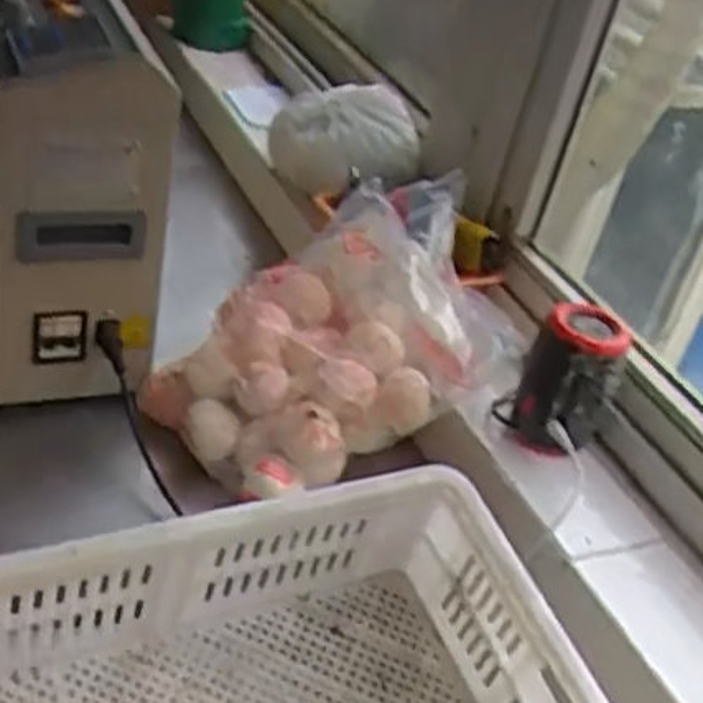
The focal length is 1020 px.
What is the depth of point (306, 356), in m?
0.753
